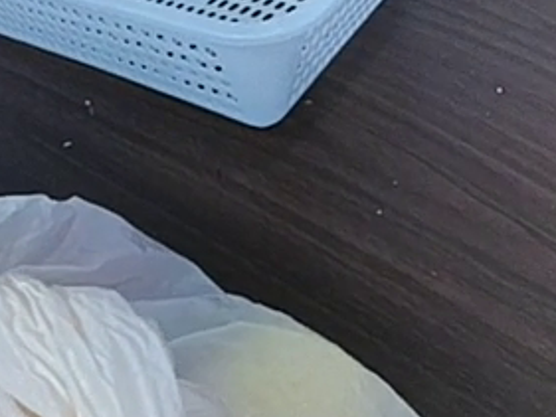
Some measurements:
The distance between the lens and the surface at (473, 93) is 16.0 inches.
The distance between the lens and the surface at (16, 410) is 5.4 inches.
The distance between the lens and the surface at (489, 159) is 14.7 inches.
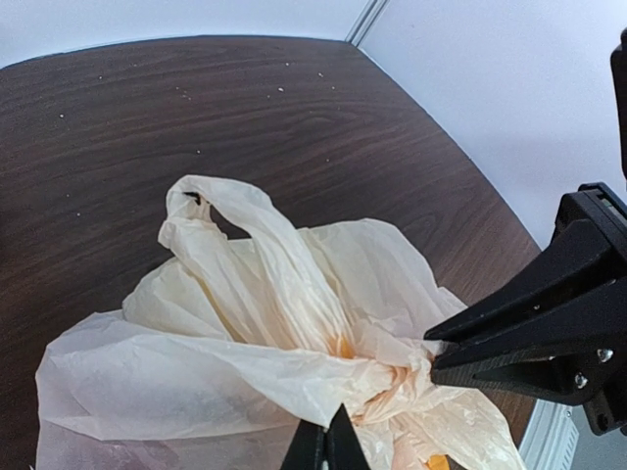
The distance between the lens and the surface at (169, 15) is 14.6 inches.
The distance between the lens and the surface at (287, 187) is 12.8 inches.
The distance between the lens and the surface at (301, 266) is 4.8 inches.
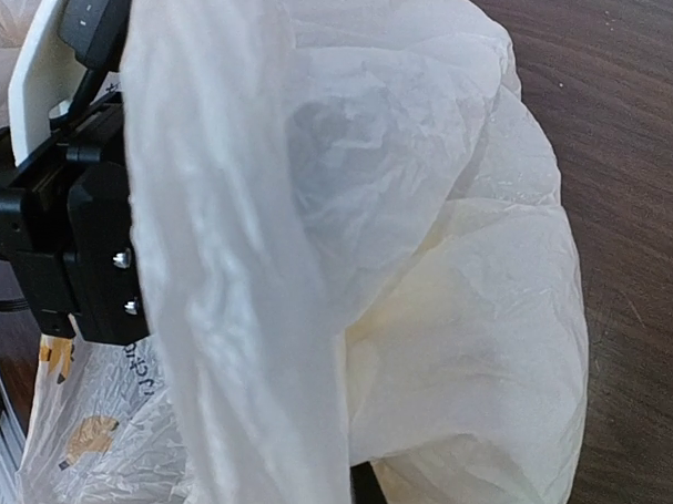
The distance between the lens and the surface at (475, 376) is 4.7 inches.
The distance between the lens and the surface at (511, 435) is 4.3 inches.
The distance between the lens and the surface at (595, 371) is 5.5 inches.
